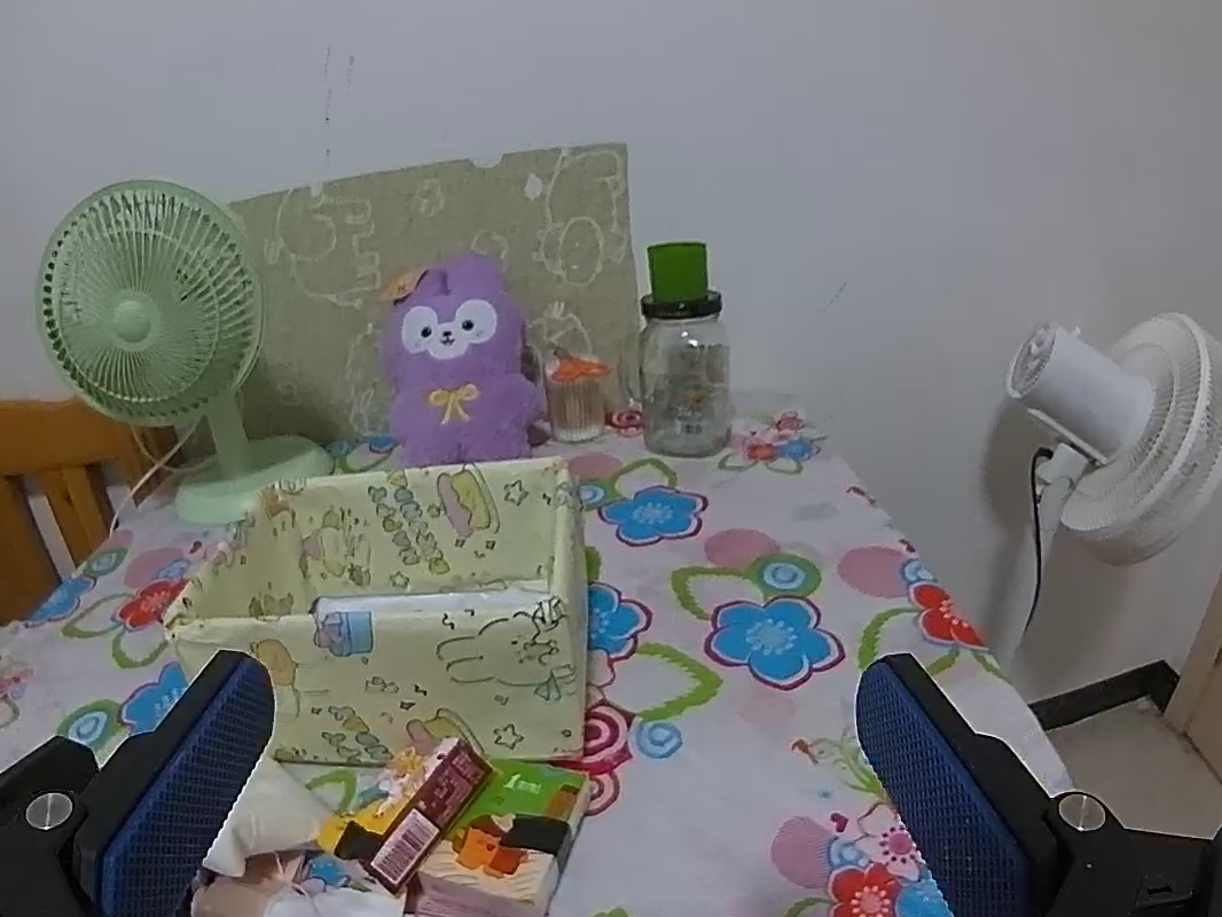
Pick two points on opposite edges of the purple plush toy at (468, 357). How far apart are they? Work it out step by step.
Physical size ≈ 13.1 cm
Edge pixels: (385, 367), (522, 352)
Apparent size = √((522 − 385)² + (367 − 352)²) = 138 px
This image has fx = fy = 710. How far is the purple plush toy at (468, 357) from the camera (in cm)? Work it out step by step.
Depth = focal length × physical size / apparent size = 710 × 13.1 / 138 = 67.4 cm
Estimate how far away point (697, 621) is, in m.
0.414
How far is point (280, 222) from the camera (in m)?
0.681
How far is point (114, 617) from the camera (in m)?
0.472
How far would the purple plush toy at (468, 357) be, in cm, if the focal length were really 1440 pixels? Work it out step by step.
Depth = focal length × physical size / apparent size = 1440 × 13.1 / 138 = 136.7 cm
